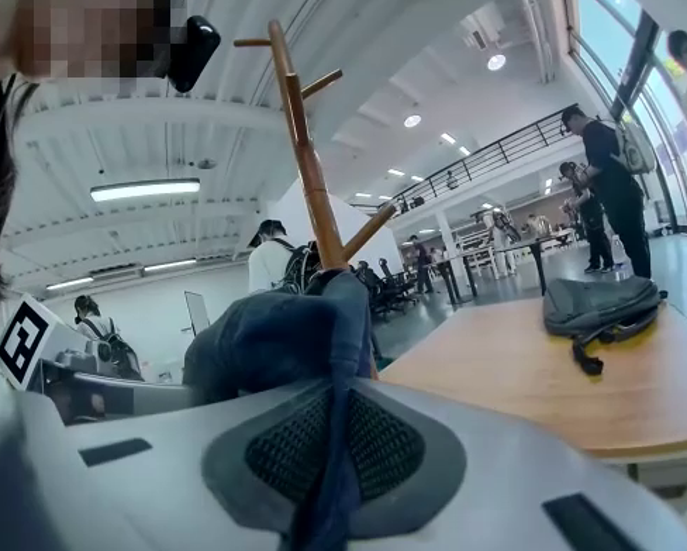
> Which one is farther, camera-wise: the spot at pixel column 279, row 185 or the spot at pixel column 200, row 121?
That's the spot at pixel column 279, row 185.
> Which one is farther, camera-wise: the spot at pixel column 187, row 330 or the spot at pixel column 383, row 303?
That's the spot at pixel column 187, row 330.
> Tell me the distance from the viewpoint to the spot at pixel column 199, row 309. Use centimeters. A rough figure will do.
The depth is 376 cm.
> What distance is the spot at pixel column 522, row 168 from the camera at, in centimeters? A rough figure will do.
Estimated at 424 cm.
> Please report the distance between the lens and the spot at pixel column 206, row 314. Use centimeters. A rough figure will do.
Around 414 cm.
